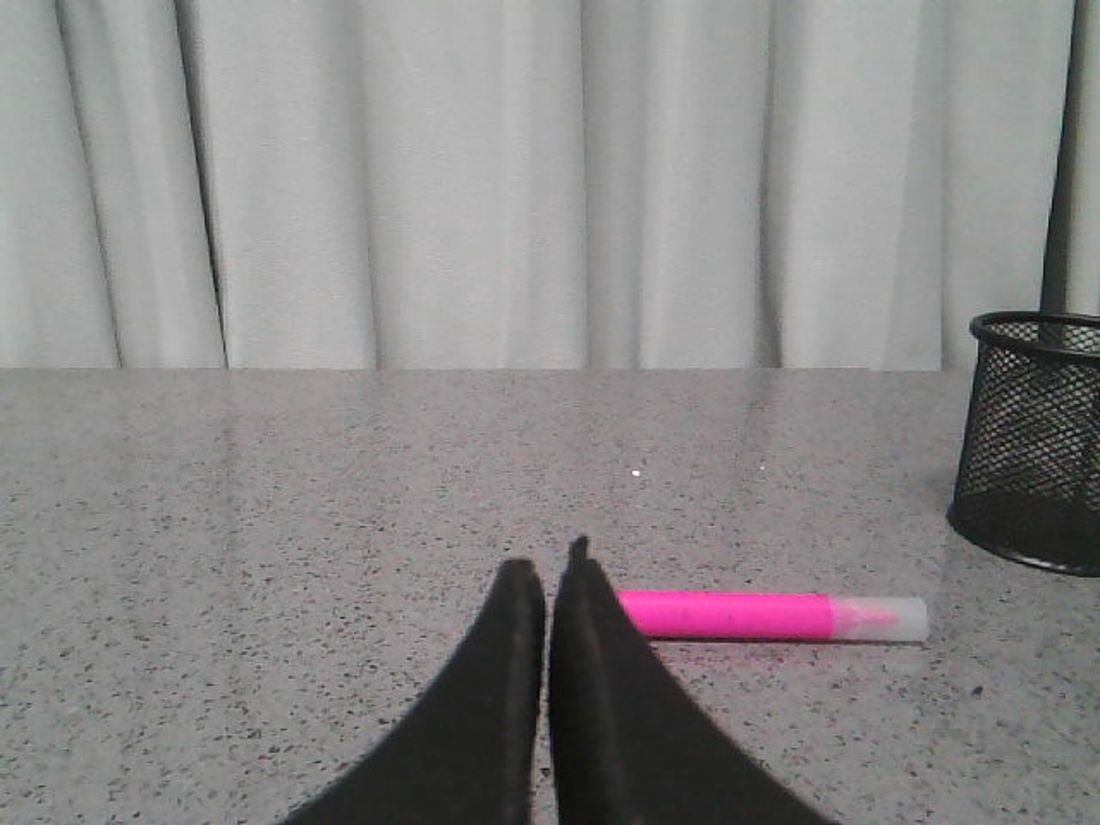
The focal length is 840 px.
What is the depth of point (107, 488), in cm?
42.0
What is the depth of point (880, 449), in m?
0.499
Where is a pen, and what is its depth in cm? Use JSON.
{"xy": [763, 616], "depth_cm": 30.4}
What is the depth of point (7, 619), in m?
0.312
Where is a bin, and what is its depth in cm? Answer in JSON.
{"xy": [1035, 437], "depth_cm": 35.9}
